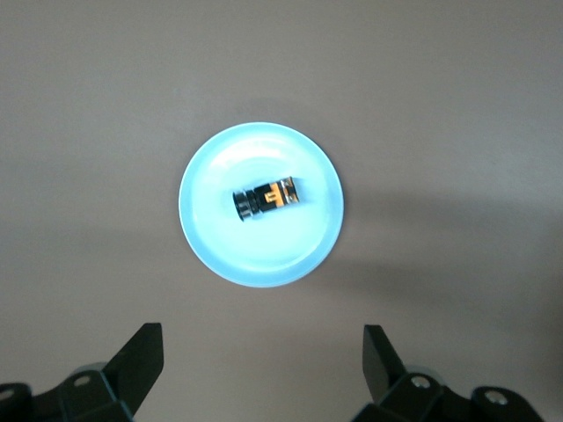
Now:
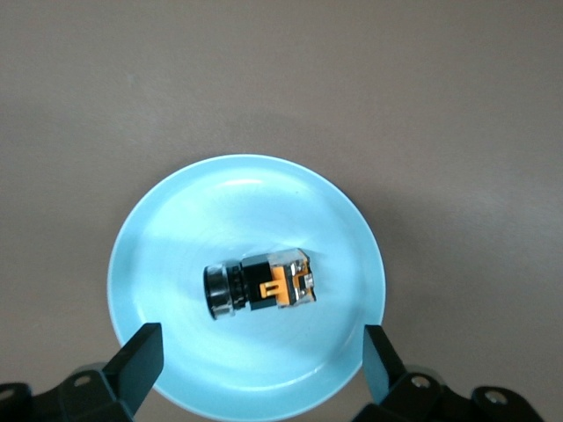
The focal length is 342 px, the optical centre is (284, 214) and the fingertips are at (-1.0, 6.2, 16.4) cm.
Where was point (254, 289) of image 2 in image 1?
[261, 198]
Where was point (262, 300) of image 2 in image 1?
[267, 204]
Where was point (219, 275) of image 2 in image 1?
[242, 195]
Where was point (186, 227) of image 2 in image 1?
[220, 173]
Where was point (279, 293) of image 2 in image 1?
[276, 199]
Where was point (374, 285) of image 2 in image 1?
[335, 193]
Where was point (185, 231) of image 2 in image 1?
[219, 176]
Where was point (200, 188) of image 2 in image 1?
[225, 148]
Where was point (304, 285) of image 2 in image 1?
[291, 193]
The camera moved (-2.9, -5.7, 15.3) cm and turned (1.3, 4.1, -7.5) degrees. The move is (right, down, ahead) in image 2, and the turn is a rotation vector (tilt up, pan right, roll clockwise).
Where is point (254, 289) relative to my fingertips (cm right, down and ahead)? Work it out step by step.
Same point in image 1: (261, 198)
Lens distortion: small
Corrected for the turn = (261, 198) rotated by (-1.3, -4.1, 7.5) degrees = (238, 201)
Disparity in y = 201 − 289 = -88 px
Pixels from centre = 201 − 214 = -13 px
Depth = (focal length × move down − pixels from centre × move ahead) ÷ disparity = (342 × (-5.7) − (-13) × 15.3) ÷ (-88) = (-1949.4 − (-198.9)) ÷ (-88) = -1750.5 ÷ (-88) = 19.9 cm
Right of the camera = (x − centre x) × depth ÷ focal length = (254 − 284) × 19.9 ÷ 342 = -1.7 cm
Down from the camera = (y − centre y) × depth ÷ focal length = (289 − 214) × 19.9 ÷ 342 = 4.4 cm
From the fingertips = (right, down, depth) − fingertips = (-1.7, 4.4, 19.9) − (-1.0, 6.2, 16.4) = (-0.7, -1.8, 3.5) cm
Is that point where the fingertips would close? no
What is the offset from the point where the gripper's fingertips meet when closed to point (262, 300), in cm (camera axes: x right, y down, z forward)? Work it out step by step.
Same point in image 1: (267, 204)
Lens distortion: small
Corrected for the turn = (267, 204) rotated by (-1.3, -4.1, 7.5) degrees = (243, 208)
Disparity in y = 208 − 300 = -92 px
Pixels from centre = 208 − 214 = -6 px
Depth = (focal length × move down − pixels from centre × move ahead) ÷ disparity = (342 × (-5.7) − (-6) × 15.3) ÷ (-92) = (-1949.4 − (-91.8)) ÷ (-92) = -1857.6 ÷ (-92) = 20.2 cm
Right of the camera = (x − centre x) × depth ÷ focal length = (262 − 284) × 20.2 ÷ 342 = -1.3 cm
Down from the camera = (y − centre y) × depth ÷ focal length = (300 − 214) × 20.2 ÷ 342 = 5.1 cm
From the fingertips = (right, down, depth) − fingertips = (-1.3, 5.1, 20.2) − (-1.0, 6.2, 16.4) = (-0.3, -1.1, 3.8) cm
Is that point where the fingertips would close? no
